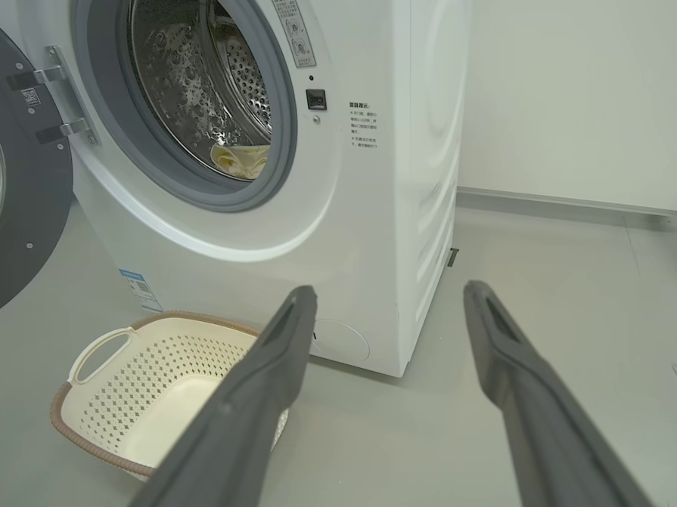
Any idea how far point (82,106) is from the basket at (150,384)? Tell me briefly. The direct distance between point (82,106) and the basket at (150,384) works out to 45.0 cm.
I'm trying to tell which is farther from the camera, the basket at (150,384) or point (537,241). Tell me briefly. Measured from the camera, the farther of the basket at (150,384) and point (537,241) is point (537,241).
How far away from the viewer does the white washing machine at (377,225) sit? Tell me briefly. The white washing machine at (377,225) sits 45.4 cm from the camera.
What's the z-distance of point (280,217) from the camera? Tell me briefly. The z-distance from the camera to point (280,217) is 54.6 cm.
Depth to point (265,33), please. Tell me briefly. In camera coordinates, point (265,33) has a depth of 39.2 cm.
